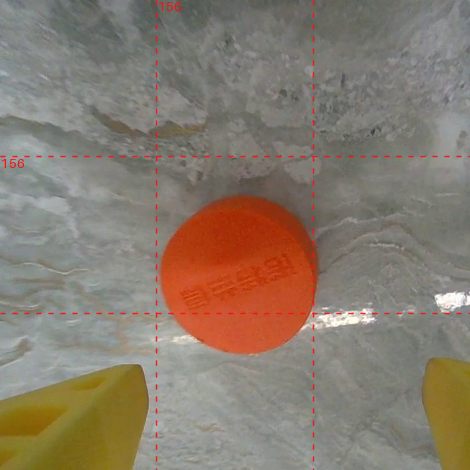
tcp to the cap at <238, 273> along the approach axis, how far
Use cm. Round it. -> 3 cm ahead.
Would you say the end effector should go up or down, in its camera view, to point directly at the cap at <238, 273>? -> Shift up, then it points at the cap at <238, 273>.
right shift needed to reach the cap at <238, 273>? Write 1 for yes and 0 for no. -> 0
